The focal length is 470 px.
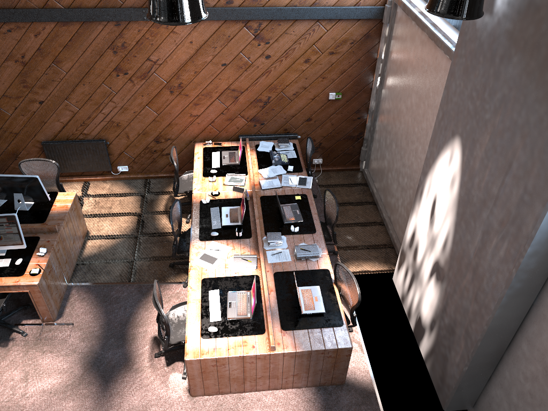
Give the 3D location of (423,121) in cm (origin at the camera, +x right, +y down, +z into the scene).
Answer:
(191, -107, 605)

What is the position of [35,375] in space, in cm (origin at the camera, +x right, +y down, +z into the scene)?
(-272, 194, 542)

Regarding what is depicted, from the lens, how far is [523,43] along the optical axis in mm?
3457

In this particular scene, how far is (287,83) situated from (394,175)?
223 centimetres

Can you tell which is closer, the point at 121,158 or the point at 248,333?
the point at 248,333

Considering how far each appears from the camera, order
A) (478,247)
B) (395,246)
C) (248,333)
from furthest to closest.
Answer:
(395,246), (248,333), (478,247)

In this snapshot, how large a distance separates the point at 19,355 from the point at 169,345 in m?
1.74

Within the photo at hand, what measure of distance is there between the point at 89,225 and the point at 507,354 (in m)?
5.96

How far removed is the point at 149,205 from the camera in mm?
7806

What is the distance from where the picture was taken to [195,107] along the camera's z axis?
7649 millimetres

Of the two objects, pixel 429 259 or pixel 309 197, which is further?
pixel 309 197

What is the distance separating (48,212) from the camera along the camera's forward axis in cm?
648

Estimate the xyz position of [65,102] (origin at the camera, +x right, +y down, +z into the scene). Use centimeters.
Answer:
(-324, -160, 737)

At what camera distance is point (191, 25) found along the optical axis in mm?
6833

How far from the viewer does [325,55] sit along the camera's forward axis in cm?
732

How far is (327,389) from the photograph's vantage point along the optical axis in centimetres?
537

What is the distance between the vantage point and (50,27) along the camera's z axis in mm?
6646

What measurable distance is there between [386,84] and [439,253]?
3363mm

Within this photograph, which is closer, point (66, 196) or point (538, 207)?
point (538, 207)

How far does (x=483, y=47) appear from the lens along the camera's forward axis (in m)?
3.98

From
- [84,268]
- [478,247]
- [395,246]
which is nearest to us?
[478,247]

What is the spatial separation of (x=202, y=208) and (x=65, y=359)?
2.52m

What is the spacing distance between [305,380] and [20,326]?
3591mm
